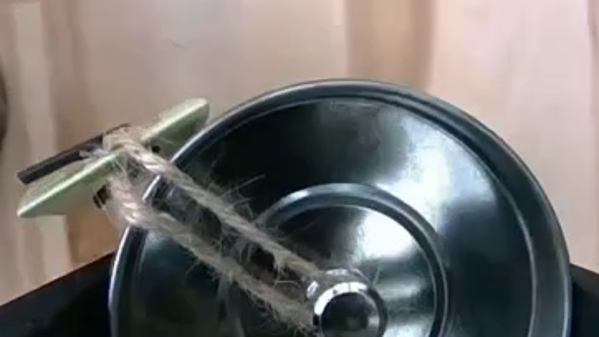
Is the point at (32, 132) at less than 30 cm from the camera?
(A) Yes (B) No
A
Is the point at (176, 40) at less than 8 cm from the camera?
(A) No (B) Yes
A
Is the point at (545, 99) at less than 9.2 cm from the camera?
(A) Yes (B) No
B
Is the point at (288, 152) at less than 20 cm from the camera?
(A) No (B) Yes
B
